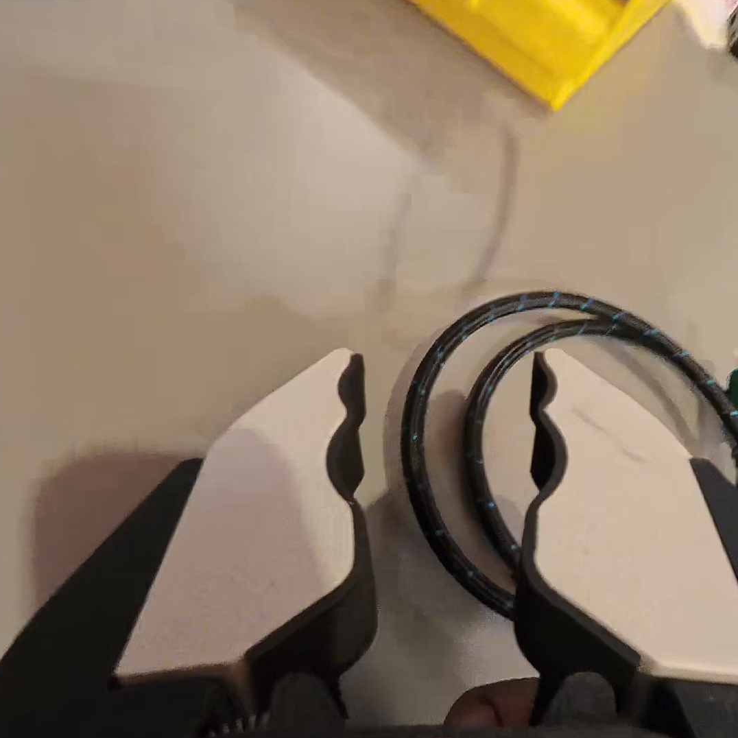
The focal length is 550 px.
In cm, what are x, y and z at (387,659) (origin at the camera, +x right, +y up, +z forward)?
(0.7, -7.9, 14.6)

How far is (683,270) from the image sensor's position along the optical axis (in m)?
0.25

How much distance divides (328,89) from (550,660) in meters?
0.24

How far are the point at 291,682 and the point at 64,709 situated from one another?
0.077 ft

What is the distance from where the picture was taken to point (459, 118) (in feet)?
0.86

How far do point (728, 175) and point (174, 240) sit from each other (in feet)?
0.97

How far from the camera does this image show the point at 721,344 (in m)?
0.23

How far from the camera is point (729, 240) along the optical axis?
26.7 centimetres

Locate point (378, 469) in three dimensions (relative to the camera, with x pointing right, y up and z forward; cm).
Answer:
(0.6, -3.2, 17.2)

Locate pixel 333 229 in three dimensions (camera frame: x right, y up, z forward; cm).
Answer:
(-0.9, 5.1, 21.3)

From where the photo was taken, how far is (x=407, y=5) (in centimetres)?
29.5

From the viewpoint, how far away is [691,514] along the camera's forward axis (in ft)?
0.24

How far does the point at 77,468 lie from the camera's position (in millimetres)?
157

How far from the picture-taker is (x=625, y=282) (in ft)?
0.77

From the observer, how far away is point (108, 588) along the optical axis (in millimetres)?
76
